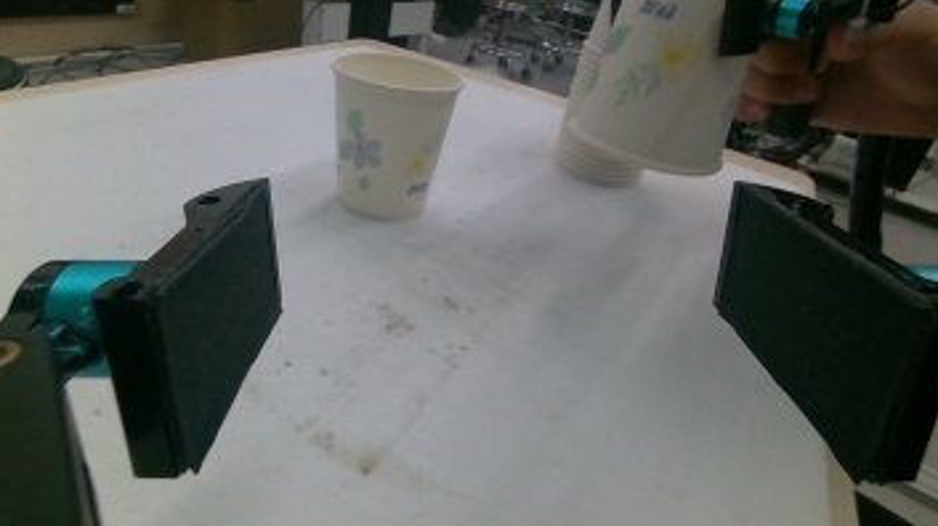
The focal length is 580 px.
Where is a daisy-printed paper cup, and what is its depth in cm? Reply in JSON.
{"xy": [655, 112], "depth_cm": 23.2}
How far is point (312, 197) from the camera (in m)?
0.342
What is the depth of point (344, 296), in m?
0.264
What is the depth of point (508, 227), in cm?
35.0
